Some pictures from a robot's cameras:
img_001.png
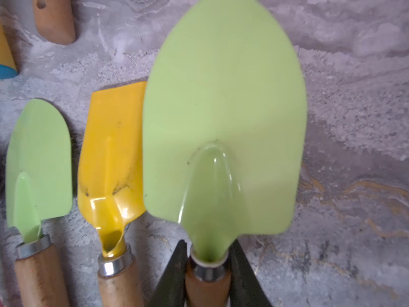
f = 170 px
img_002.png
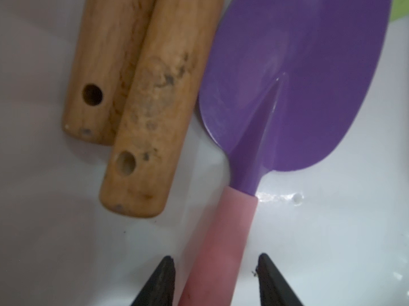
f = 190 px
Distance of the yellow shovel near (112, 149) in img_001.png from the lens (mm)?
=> 111 mm
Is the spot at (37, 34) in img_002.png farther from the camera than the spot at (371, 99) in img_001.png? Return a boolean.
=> false
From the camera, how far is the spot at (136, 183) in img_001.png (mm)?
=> 105 mm
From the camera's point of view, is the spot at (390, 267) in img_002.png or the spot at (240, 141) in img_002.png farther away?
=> the spot at (390, 267) in img_002.png
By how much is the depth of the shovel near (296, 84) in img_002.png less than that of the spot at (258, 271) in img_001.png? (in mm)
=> 28 mm
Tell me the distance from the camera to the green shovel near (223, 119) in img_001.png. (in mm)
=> 74 mm
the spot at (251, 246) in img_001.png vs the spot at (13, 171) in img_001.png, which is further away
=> the spot at (13, 171) in img_001.png
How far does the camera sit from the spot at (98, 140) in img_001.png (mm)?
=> 115 mm
